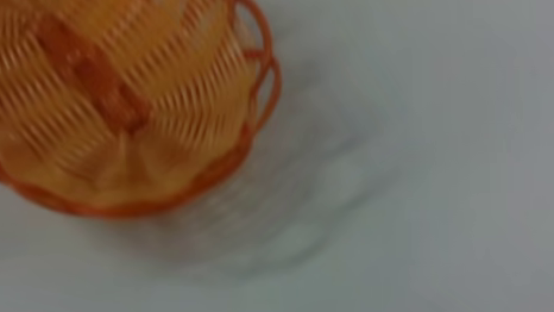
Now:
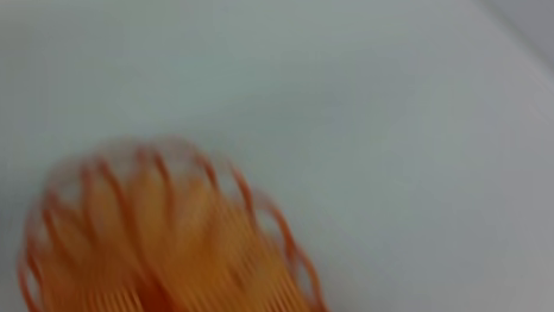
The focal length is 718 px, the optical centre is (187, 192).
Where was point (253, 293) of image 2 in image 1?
[162, 3]
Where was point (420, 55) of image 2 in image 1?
out of view
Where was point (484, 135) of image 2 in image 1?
out of view
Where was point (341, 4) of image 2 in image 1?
out of view
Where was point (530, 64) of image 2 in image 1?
out of view
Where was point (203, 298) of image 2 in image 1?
[110, 23]
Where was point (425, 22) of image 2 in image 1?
out of view
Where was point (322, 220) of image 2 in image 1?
out of view
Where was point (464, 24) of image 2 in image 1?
out of view
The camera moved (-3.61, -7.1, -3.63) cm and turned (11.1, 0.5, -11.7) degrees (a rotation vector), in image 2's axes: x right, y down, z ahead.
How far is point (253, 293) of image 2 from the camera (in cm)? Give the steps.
Same point in image 1: (162, 3)
Lens distortion: small
Without the rotation = (162, 3) rotated by (-11.1, -0.5, 11.7) degrees = (180, 144)
Shift in y = 144 - 293 = -149 px
Pixels from centre = 144 - 192 = -48 px
Depth = (focal length * move down - pixels from centre * move ahead) / shift = (718 * (-7.1) - (-48) * (-3.63)) / (-149) = (-5097.8 - 174.24) / (-149) = -5272.04 / (-149) = 35.4 cm
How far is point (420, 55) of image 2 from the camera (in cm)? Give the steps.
Same point in image 1: out of view, so can't triangulate
Estimated depth ≈ 47.5 cm
